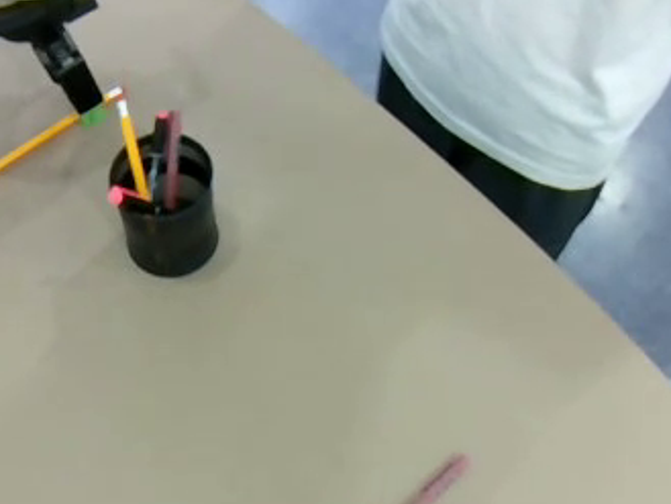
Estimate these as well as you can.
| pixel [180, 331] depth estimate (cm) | 60.9 |
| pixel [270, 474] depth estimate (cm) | 55.7 |
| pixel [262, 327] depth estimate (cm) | 61.8 |
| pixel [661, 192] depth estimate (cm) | 191.7 |
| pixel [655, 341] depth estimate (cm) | 168.0 |
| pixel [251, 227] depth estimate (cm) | 66.4 |
